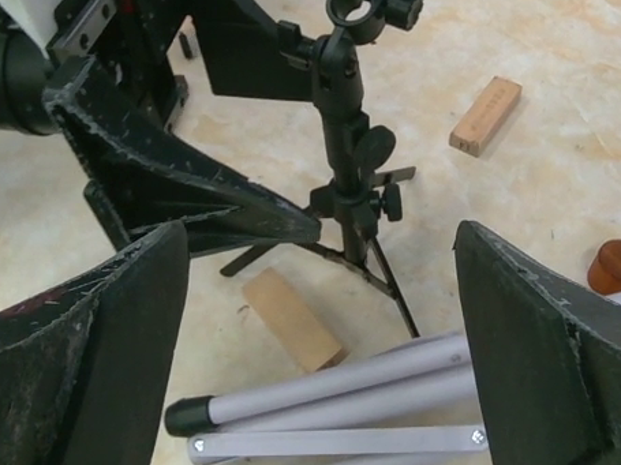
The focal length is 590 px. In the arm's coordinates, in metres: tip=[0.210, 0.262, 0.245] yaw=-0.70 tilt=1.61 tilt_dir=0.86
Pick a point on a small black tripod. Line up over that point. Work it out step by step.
Small black tripod: at (359, 195)
Spot straight below the gripper: (354, 452)
Gap right in the image ≈ 0.009 m
Gap up in the image ≈ 0.108 m
Image right, in the arm's axes = (cos(yaw), sin(yaw)) = (cos(-0.70), sin(-0.70)) = (0.765, -0.644)
Image up, in the arm's axes = (-sin(yaw), cos(yaw)) = (0.644, 0.765)
Move = gap right · image right + gap up · image up = 0.009 · (0.765, -0.644) + 0.108 · (0.644, 0.765) = (0.076, 0.077) m
Target = tip + move = (0.210, 0.262) + (0.076, 0.077) = (0.286, 0.339) m
Distance to move = √(0.076² + 0.077²) = 0.108 m
Lined up before the move (within 0.02 m)? 0.108 ≥ 0.02, so no
